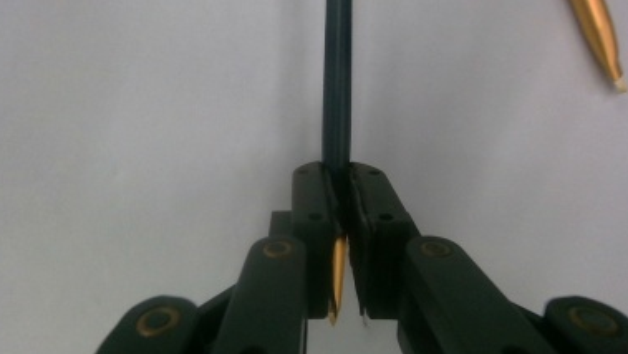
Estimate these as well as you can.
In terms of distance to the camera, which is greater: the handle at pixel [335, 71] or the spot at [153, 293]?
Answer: The spot at [153, 293], it's more distant.
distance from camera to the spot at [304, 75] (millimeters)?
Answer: Roughly 115 mm from the viewpoint.
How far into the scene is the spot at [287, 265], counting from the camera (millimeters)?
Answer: It's roughly 66 mm from the lens.
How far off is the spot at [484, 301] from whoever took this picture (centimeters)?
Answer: Somewhere near 5.6 cm.
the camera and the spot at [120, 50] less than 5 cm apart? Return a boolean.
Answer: False
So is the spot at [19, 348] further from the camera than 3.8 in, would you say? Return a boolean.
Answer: True
